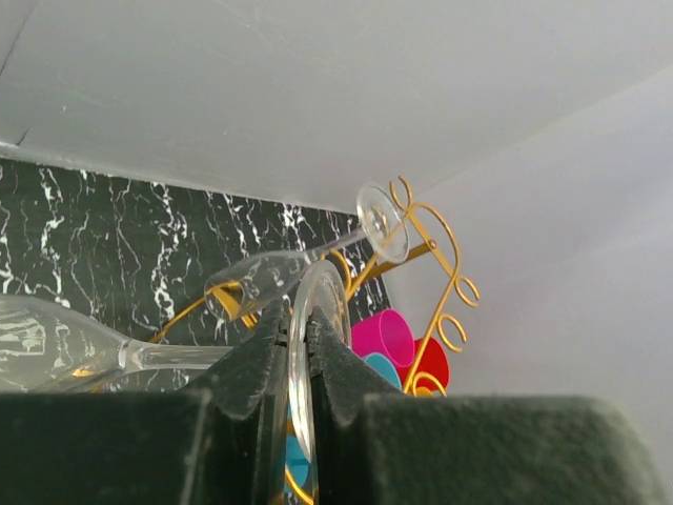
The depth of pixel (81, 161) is 55.0 centimeters.
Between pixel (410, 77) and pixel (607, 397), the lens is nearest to pixel (410, 77).
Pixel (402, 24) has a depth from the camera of 51.5 centimeters.
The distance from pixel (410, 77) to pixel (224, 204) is 33.7 centimeters.
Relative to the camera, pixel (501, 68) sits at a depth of 65.2 centimeters.
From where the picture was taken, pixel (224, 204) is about 72.3 centimeters away.
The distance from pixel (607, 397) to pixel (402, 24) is 67.8 centimeters.
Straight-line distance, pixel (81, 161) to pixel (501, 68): 57.8 centimeters.
